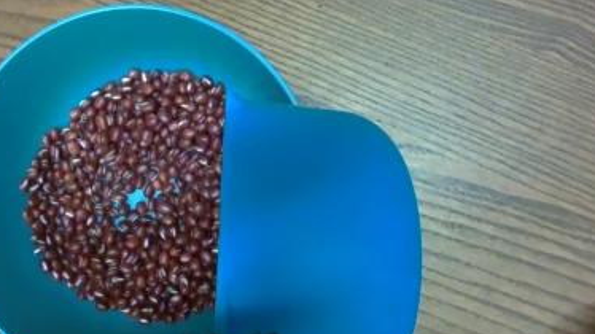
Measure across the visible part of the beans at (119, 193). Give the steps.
Physical size ~ 12.3 cm
Edge pixels: (114, 309), (126, 76)
Size in pixels = sqrt((126 - 114)**2 + (309 - 76)**2) = 233 px
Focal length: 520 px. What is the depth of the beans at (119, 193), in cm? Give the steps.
Depth = focal length * physical size / size in pixels = 520 * 12.3 / 233 = 27.5 cm
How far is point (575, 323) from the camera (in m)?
0.291
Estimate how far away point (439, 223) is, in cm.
30.3
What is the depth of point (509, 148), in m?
0.300
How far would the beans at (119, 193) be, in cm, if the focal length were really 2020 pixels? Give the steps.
Depth = focal length * physical size / size in pixels = 2020 * 12.3 / 233 = 106.6 cm
